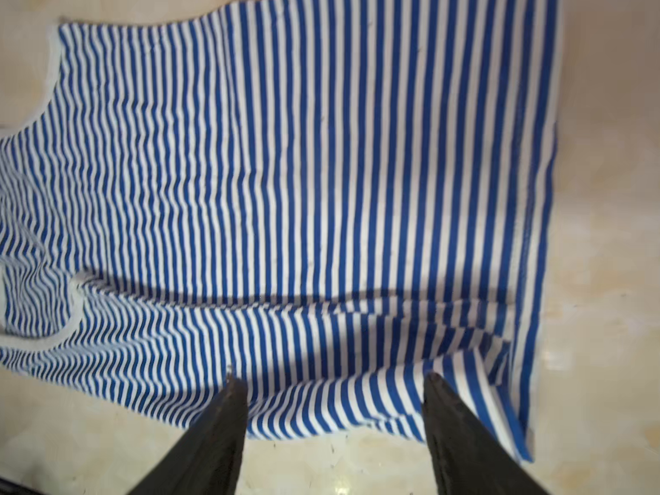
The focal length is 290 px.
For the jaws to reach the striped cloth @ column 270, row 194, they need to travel 1.9 inches to the left, 0.9 inches up and 4.9 inches forward.
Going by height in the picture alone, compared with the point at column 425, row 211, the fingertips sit lower.
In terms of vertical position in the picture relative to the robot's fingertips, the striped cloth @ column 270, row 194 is further up.
